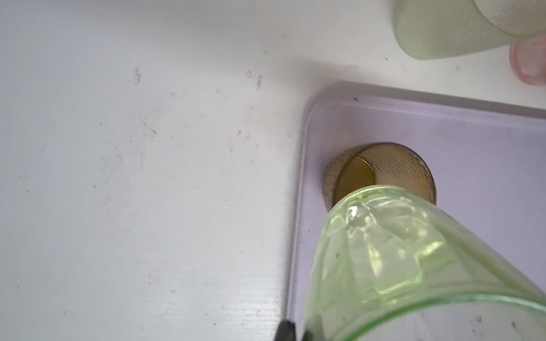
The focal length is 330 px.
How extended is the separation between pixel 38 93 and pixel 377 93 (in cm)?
27.8

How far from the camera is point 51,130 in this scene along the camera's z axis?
10.80 inches

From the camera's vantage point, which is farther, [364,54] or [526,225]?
[526,225]

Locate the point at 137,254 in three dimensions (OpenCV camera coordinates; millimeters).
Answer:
(-110, 63, 288)

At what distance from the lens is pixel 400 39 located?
278 millimetres

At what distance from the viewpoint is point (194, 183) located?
0.940ft

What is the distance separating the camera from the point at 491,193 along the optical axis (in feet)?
1.010

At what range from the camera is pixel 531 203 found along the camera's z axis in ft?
1.025

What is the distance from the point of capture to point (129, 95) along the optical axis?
0.906 feet

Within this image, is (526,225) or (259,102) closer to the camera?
(259,102)

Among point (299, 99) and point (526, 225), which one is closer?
point (299, 99)

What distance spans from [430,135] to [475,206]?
3.17 inches

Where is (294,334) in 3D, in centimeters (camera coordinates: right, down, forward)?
(0.6, 4.0, 9.0)

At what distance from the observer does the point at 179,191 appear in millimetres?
286

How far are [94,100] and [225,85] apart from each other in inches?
4.07

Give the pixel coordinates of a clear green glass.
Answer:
(443, 319)

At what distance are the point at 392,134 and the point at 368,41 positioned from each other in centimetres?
8.3

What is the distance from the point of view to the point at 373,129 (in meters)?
0.291
